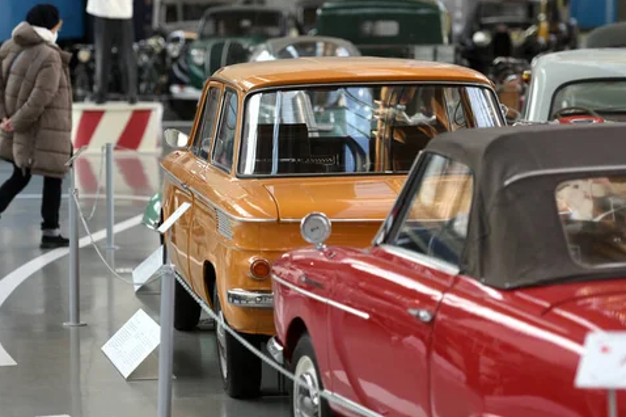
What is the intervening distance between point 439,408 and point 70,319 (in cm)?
508

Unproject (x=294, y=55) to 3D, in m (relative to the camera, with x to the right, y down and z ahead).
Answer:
(-0.25, -2.02, 21.80)

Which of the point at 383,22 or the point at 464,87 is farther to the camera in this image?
the point at 383,22

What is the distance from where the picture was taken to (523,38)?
3275cm

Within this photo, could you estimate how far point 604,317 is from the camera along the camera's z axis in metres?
4.79

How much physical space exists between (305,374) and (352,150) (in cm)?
208

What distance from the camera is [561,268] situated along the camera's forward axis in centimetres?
511

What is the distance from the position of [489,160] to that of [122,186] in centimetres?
1197

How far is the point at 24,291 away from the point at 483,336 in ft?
21.5

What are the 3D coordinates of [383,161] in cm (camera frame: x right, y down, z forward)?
(35, -23, 825)

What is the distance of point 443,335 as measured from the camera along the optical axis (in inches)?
205

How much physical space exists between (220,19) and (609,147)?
876 inches

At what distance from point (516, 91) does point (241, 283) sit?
9110mm

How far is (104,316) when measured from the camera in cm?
1018

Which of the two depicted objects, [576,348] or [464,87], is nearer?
[576,348]

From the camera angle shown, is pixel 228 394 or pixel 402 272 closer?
pixel 402 272

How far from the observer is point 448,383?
16.9ft

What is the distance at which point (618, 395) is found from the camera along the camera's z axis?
441cm

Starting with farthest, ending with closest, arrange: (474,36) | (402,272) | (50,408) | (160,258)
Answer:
(474,36), (160,258), (50,408), (402,272)

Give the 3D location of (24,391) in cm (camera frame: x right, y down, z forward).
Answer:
(-143, 91, 817)

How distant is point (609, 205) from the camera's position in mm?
5561

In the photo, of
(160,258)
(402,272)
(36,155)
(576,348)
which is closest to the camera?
(576,348)

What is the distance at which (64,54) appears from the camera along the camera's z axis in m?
12.7
